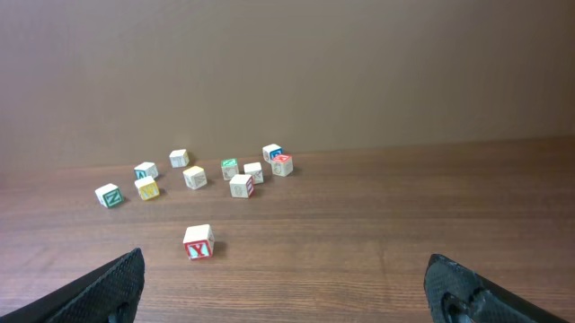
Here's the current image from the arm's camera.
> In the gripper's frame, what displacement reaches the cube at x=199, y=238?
left 11.0 centimetres, then down 17.1 centimetres, then forward 22.0 centimetres
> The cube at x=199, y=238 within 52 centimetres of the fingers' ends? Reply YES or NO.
YES
